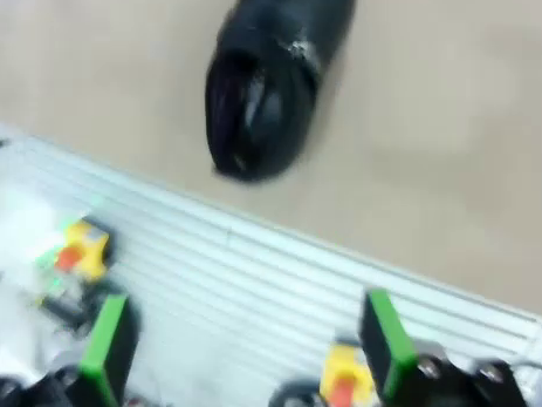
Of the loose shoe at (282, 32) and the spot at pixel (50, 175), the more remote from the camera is the spot at pixel (50, 175).
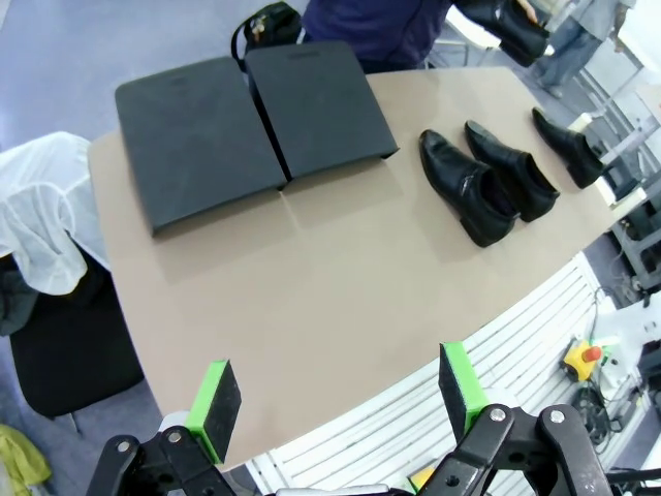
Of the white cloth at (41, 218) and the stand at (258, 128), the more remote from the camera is the white cloth.
